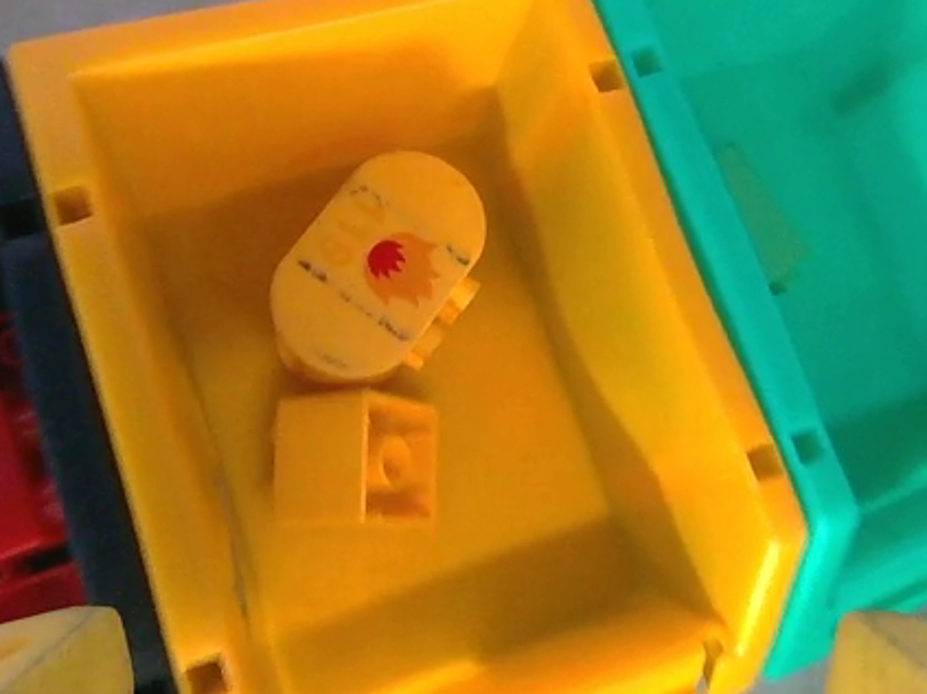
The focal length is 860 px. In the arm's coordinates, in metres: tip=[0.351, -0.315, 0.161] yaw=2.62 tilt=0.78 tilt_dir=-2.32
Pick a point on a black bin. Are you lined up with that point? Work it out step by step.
Black bin: pixel (29, 353)
Going straight down, the gripper lands at: (365, 566)
Gap right in the image ≈ -0.068 m
Gap up in the image ≈ 0.037 m
Image right, in the arm's axes = (cos(yaw), sin(yaw)) = (cos(2.62), sin(2.62)) = (-0.867, 0.498)
Image up, in the arm's axes = (-sin(yaw), cos(yaw)) = (-0.498, -0.867)
Move = gap right × image right + gap up × image up = -0.068 × (-0.867, 0.498) + 0.037 × (-0.498, -0.867) = (0.041, -0.066) m
New position = tip + move = (0.351, -0.315) + (0.041, -0.066) = (0.392, -0.381) m
Distance to move = √(0.041² + (-0.066)²) = 0.078 m
Lined up (within 0.02 m)? 0.078 ≥ 0.02, so no
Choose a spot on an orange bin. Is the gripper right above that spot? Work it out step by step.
Orange bin: pixel (643, 329)
Going straight down, the gripper lands at: (365, 566)
Gap right in the image ≈ 0.055 m
Gap up in the image ≈ 0.053 m
Image right, in the arm's axes = (cos(yaw), sin(yaw)) = (cos(2.62), sin(2.62)) = (-0.867, 0.498)
Image up, in the arm's axes = (-sin(yaw), cos(yaw)) = (-0.498, -0.867)
Move = gap right × image right + gap up × image up = 0.055 × (-0.867, 0.498) + 0.053 × (-0.498, -0.867) = (-0.074, -0.019) m
New position = tip + move = (0.351, -0.315) + (-0.074, -0.019) = (0.277, -0.334) m
Distance to move = √((-0.074)² + (-0.019)²) = 0.076 m
Lined up (within 0.02 m)? 0.076 ≥ 0.02, so no
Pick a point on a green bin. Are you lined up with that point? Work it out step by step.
Green bin: pixel (884, 222)
Going straight down, the gripper lands at: (365, 566)
Gap right in the image ≈ 0.163 m
Gap up in the image ≈ 0.109 m
Image right, in the arm's axes = (cos(yaw), sin(yaw)) = (cos(2.62), sin(2.62)) = (-0.867, 0.498)
Image up, in the arm's axes = (-sin(yaw), cos(yaw)) = (-0.498, -0.867)
Move = gap right × image right + gap up × image up = 0.163 × (-0.867, 0.498) + 0.109 × (-0.498, -0.867) = (-0.196, -0.013) m
New position = tip + move = (0.351, -0.315) + (-0.196, -0.013) = (0.155, -0.328) m
Distance to move = √((-0.196)² + (-0.013)²) = 0.196 m
Lined up (within 0.02 m)? 0.196 ≥ 0.02, so no
